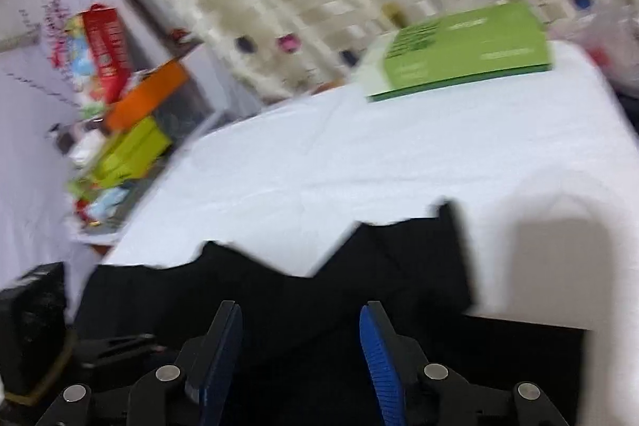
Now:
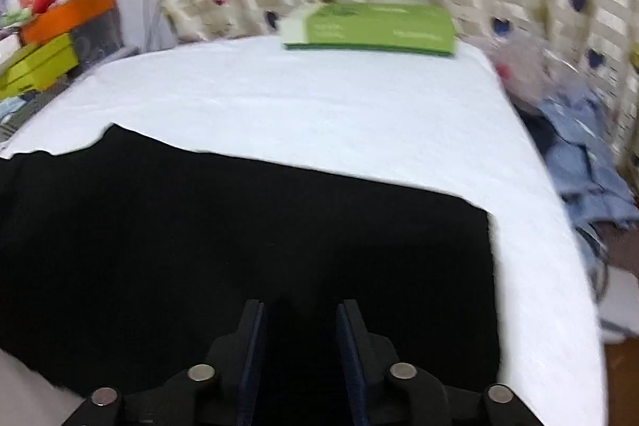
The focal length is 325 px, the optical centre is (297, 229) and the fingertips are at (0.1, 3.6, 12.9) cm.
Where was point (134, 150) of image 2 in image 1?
[235, 272]
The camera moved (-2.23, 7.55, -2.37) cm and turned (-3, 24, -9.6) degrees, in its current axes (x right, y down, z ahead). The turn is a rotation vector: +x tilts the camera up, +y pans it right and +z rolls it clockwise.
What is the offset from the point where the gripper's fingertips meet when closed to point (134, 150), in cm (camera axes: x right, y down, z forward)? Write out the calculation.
Same point in image 1: (235, 272)
Lens distortion: too large to triangulate
Depth ~ 25.6 cm
Right of the camera ~ -14.4 cm
Down from the camera ~ -6.9 cm
From the fingertips = (right, down, depth) - fingertips = (-14.4, -6.9, 25.6) - (0.1, 3.6, 12.9) = (-14.5, -10.5, 12.7) cm
Is that point where the fingertips would close? no
